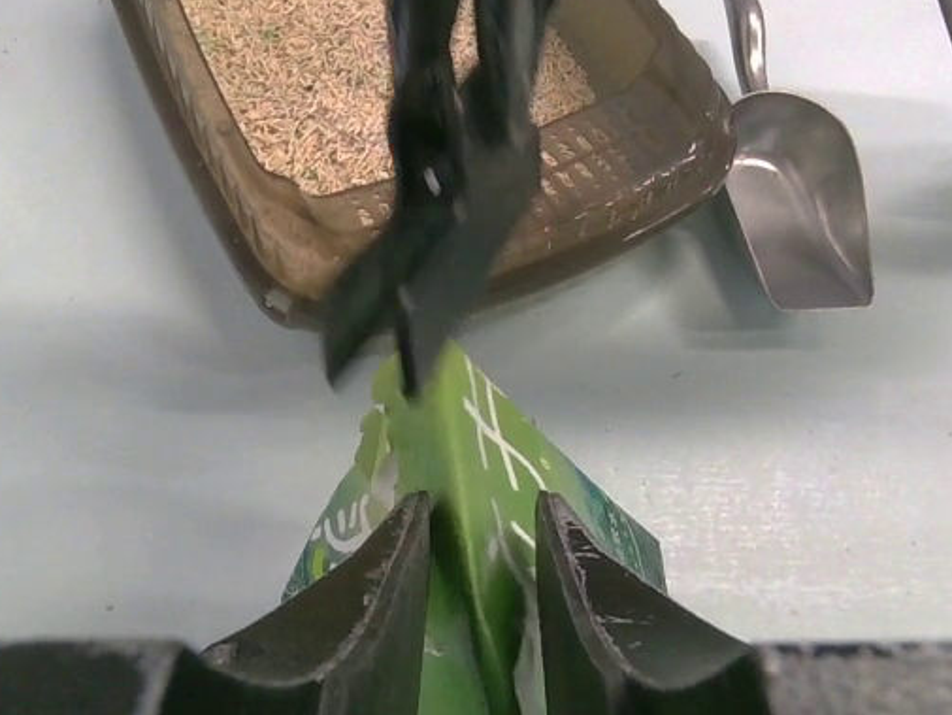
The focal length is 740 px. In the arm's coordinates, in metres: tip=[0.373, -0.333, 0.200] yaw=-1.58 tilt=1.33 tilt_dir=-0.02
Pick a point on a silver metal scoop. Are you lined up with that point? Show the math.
Silver metal scoop: pixel (796, 191)
Where the gripper would land if lowered straight down: (481, 492)
Error right in the image ≈ 0.186 m
Error up in the image ≈ 0.247 m
Image right, in the arm's axes = (cos(yaw), sin(yaw)) = (cos(-1.58), sin(-1.58)) = (-0.009, -1.000)
Image up, in the arm's axes = (-sin(yaw), cos(yaw)) = (1.000, -0.009)
Move = error right × image right + error up × image up = 0.186 × (-0.009, -1.000) + 0.247 × (1.000, -0.009) = (0.245, -0.188) m
New position = tip + move = (0.373, -0.333) + (0.245, -0.188) = (0.618, -0.521) m
Distance to move = √(0.245² + (-0.188)²) = 0.309 m
Lined up (within 0.02 m)? 0.309 ≥ 0.02, so no
